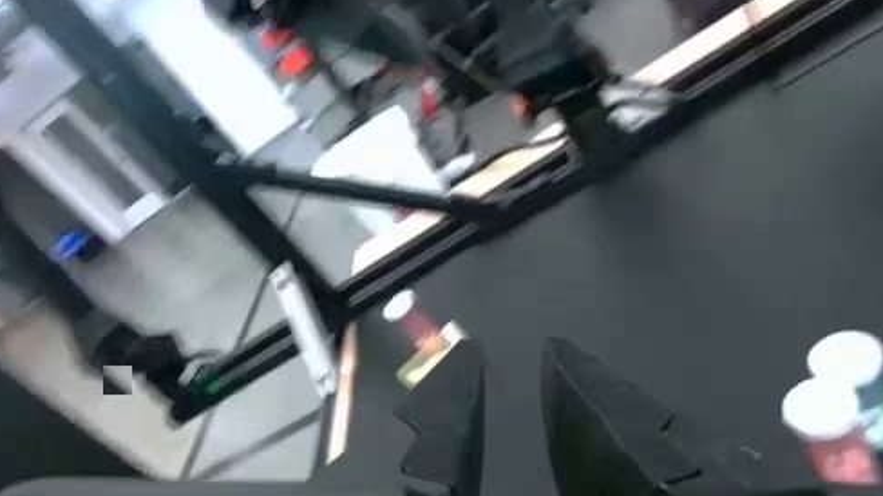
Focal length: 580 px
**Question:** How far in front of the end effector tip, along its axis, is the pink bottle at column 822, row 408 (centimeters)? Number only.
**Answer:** 11.1

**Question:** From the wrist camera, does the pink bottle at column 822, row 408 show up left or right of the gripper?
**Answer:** right

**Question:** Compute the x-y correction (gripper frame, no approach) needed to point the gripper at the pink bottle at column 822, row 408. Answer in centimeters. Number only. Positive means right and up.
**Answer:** [14.5, -8.9]

